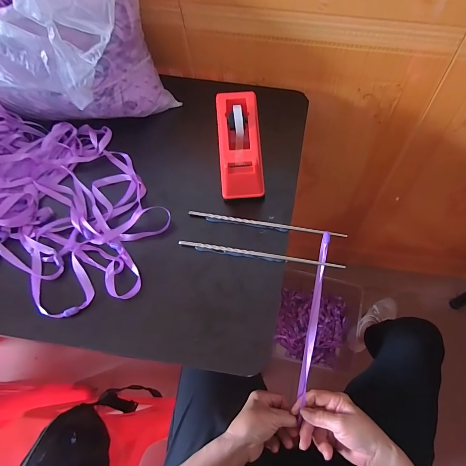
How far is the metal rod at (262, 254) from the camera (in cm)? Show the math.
Opposite edges: (178, 244), (346, 268)
Physical size ≈ 22.7 cm
Size in pixels = sqrt((346 - 178)^2 + (268 - 244)^2) = 170 px
Focal length ≈ 300 px
Depth = focal length * physical size / size in pixels = 300 * 22.7 / 170 = 40.1 cm
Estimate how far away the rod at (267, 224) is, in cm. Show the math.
Opposite edges: (188, 214), (347, 236)
Physical size ≈ 22.5 cm
Size in pixels = sqrt((347 - 188)^2 + (236 - 214)^2) = 161 px
Depth = focal length * physical size / size in pixels = 300 * 22.5 / 161 = 41.9 cm
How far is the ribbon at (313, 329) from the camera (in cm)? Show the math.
Opposite edges: (327, 232), (300, 404)
Physical size ≈ 24.8 cm
Size in pixels = sqrt((327 - 300)^2 + (404 - 232)^2) = 174 px
Depth = focal length * physical size / size in pixels = 300 * 24.8 / 174 = 42.8 cm
